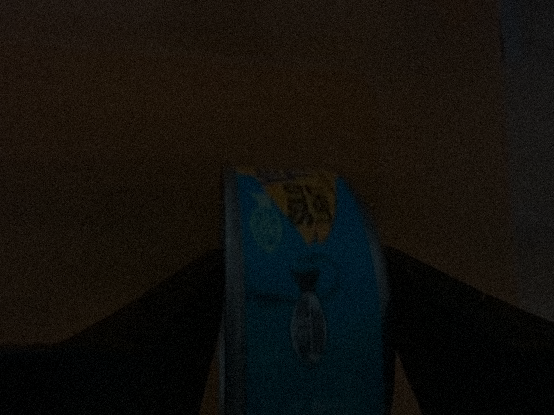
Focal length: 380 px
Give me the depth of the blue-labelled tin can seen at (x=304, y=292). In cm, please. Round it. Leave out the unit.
8
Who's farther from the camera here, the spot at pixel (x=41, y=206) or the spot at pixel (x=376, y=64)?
spot at pixel (x=376, y=64)
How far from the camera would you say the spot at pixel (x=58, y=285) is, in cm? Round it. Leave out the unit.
15
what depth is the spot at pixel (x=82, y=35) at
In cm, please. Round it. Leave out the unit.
16
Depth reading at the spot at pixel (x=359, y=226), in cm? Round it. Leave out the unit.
9
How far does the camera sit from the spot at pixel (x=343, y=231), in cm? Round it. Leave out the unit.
9
